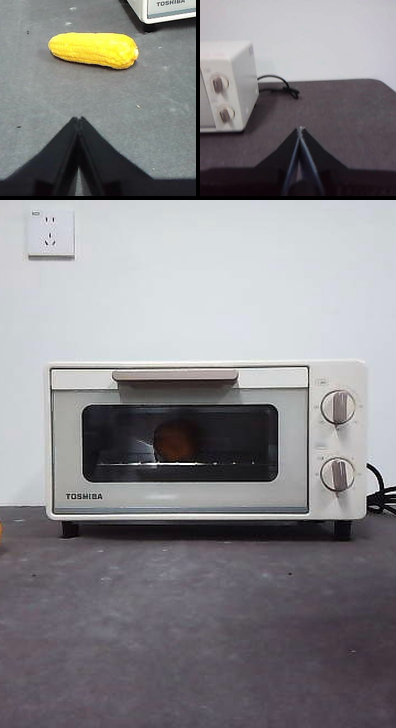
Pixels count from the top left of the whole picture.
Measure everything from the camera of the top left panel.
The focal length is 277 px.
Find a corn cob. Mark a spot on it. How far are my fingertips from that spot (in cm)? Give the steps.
Where the fingertips would meet: at (79, 137), depth ≈ 12.3 cm
Corn cob: at (93, 49), depth ≈ 35.9 cm
Forward = object depth − fingertip depth = 35.9 − 12.3 = 23.6 cm
Right of the fingertips ≈ 2.0 cm
Down from the fingertips ≈ -5.7 cm
Total distance = √(forward² + right² + down²) = √(23.6² + 2.0² + (-5.7)²) = 24.4 cm
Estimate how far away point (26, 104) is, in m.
0.329
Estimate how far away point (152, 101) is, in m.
0.308
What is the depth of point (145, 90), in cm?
32.5
